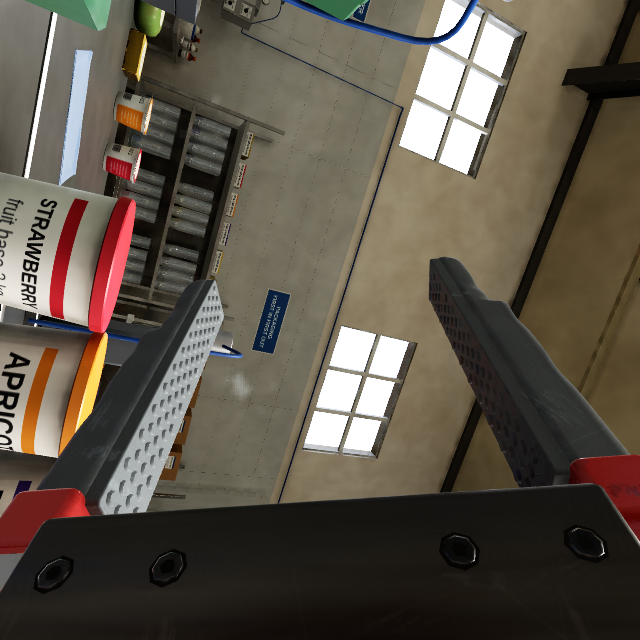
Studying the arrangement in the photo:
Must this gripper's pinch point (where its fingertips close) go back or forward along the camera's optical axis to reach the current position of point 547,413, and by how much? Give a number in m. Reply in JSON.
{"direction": "back", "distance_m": 0.082}

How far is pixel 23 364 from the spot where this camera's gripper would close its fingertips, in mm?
443

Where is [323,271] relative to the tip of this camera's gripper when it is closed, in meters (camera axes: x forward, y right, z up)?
(4.494, 0.036, 0.511)

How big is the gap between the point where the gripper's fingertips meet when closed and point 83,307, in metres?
0.39

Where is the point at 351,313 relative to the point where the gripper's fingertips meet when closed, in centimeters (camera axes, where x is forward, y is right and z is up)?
(473.0, 35.6, 6.1)

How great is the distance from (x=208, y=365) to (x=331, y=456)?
1.94 m

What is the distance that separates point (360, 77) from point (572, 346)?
3761 mm

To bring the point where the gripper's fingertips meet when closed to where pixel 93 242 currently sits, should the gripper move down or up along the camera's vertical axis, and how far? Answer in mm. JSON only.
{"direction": "up", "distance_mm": 67}

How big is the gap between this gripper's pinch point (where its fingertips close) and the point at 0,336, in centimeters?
47.4

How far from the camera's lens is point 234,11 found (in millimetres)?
3451

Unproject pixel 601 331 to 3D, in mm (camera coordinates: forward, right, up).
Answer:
(4779, 3113, -127)

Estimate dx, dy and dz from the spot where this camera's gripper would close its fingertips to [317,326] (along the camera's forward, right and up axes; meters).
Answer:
(4.639, -0.029, -0.085)

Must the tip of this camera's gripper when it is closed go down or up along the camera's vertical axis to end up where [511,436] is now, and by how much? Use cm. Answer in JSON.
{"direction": "down", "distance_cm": 3.7}

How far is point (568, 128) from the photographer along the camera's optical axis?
5142mm

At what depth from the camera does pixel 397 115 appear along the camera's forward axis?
4475mm

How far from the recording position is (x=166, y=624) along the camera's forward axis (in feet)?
0.16

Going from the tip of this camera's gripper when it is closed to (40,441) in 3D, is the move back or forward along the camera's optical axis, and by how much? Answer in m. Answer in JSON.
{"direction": "forward", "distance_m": 0.310}

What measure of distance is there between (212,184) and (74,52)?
11.776 ft

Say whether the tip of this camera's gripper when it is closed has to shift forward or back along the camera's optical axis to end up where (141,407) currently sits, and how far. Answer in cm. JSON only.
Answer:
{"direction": "back", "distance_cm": 6.6}

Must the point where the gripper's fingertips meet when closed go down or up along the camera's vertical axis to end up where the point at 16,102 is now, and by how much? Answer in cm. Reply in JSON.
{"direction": "up", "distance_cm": 24.2}
